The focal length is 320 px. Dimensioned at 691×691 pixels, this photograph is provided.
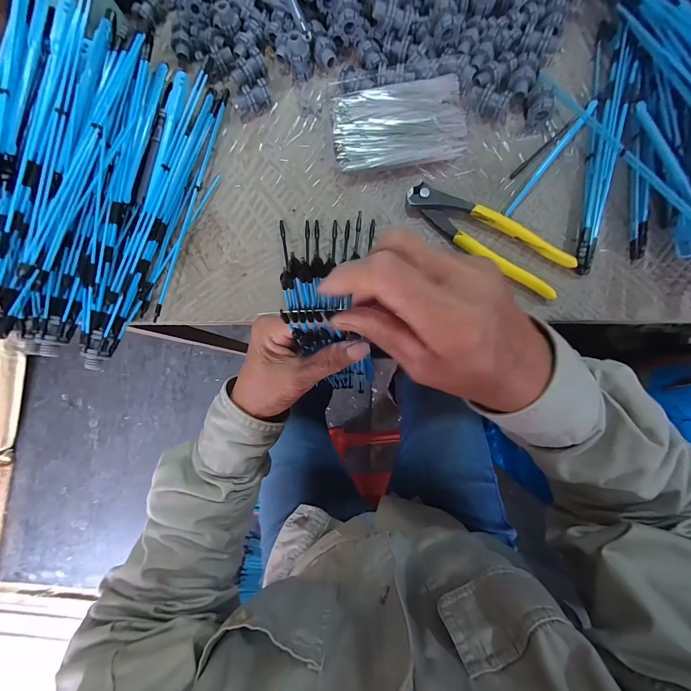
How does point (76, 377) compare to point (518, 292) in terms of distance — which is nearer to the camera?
point (518, 292)

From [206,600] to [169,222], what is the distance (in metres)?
0.352

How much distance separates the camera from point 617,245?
0.299m

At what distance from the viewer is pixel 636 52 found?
0.299 m

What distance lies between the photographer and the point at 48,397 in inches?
43.65

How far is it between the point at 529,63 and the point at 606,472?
371mm

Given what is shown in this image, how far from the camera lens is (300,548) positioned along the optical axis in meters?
0.448

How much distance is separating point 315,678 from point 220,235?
36.3cm

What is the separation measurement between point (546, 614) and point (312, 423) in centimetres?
38.8

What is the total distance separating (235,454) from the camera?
0.248 meters

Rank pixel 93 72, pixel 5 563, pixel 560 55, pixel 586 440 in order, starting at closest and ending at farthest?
pixel 586 440 < pixel 93 72 < pixel 560 55 < pixel 5 563

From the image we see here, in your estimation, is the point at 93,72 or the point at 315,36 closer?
the point at 93,72

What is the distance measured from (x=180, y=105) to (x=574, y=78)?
0.398 meters

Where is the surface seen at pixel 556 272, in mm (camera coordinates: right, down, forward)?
(199, -69, 302)

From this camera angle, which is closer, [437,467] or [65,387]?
[437,467]

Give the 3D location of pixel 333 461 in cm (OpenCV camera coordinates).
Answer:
(-2.0, 19.2, 53.1)

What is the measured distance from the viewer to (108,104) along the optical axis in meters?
0.294

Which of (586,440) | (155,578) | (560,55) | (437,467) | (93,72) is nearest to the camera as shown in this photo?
(586,440)

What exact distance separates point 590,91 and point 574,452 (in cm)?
35.3

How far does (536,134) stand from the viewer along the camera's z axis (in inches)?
12.65

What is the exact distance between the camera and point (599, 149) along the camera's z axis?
0.303 meters

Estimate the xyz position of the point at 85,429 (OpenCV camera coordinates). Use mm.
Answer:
(-891, 289, 1099)

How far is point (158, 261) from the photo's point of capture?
33.3 cm
